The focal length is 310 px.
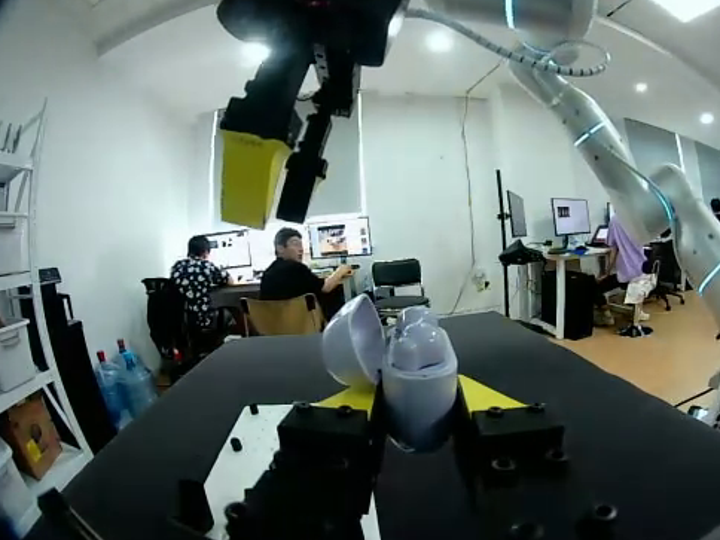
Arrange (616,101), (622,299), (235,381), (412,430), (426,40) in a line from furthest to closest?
(616,101) → (622,299) → (426,40) → (235,381) → (412,430)

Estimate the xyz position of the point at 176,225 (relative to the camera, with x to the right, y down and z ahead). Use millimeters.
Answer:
(-1829, -408, 2682)

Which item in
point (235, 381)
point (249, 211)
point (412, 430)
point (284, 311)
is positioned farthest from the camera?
point (284, 311)

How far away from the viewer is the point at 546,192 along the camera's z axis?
2713 millimetres

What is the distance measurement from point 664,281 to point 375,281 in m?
3.516

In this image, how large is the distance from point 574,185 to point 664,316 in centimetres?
171.1

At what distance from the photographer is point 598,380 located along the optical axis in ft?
0.989

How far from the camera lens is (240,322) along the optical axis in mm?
2265

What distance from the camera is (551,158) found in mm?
2682

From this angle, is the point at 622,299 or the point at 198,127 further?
the point at 198,127

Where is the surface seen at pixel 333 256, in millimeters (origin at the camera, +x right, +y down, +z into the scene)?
(-221, -111, 2642)

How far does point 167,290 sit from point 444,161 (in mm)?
2676

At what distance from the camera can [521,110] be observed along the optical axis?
2.650 meters

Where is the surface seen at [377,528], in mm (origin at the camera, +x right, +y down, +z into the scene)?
(1, 190, 173)

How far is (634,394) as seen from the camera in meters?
0.241

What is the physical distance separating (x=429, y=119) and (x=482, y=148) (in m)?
0.631

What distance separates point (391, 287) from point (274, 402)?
1.693m

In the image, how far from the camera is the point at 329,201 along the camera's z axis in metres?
2.915

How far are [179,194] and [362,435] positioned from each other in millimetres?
3332

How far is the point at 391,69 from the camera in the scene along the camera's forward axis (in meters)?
2.418

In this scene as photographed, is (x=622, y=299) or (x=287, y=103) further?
(x=622, y=299)

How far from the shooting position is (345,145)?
288.5 cm

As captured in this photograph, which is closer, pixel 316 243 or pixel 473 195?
pixel 316 243
